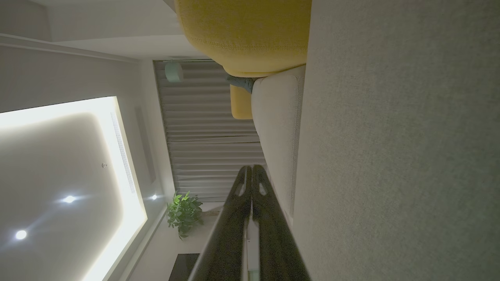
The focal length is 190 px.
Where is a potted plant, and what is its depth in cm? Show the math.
Pixel: (184, 212)
Opposite edges: (168, 225), (198, 200)
Apparent size = √((198 - 168)² + (225 - 200)²) = 39 px
True size ≈ 73.5 cm
Distance = focal length × true size / apparent size = 190 × 73.5 / 39 = 358.1 cm
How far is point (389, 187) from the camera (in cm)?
15.6
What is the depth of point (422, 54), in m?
0.12
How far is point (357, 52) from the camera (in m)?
0.19
